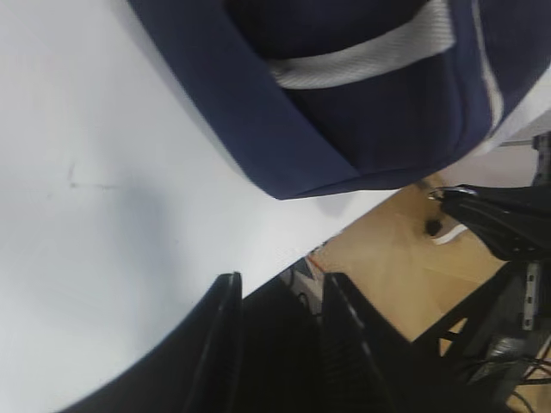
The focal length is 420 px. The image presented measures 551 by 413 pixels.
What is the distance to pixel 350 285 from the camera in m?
0.109

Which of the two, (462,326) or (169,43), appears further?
(462,326)

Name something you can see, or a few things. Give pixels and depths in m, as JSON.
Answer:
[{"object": "lunch bag", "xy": [343, 129], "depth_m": 0.237}]

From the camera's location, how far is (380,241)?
1.434 meters

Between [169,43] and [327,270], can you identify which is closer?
[169,43]

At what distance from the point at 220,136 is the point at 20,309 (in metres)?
0.185

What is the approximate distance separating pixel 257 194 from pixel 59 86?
16.8 centimetres

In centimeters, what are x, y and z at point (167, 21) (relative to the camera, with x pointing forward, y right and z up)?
(27.4, -7.0, 11.0)

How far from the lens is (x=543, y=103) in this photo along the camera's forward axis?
1.750ft

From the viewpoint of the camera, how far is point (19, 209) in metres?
0.285

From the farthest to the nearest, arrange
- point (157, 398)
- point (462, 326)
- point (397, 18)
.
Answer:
point (462, 326), point (397, 18), point (157, 398)

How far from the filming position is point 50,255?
0.295 metres

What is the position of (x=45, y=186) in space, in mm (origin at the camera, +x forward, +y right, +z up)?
(291, -157, 4)

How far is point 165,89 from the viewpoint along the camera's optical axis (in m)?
0.324

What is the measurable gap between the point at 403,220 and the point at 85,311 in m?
1.298

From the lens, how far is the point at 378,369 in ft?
0.238

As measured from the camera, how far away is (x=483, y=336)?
1.784 feet

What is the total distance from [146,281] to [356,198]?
0.685ft
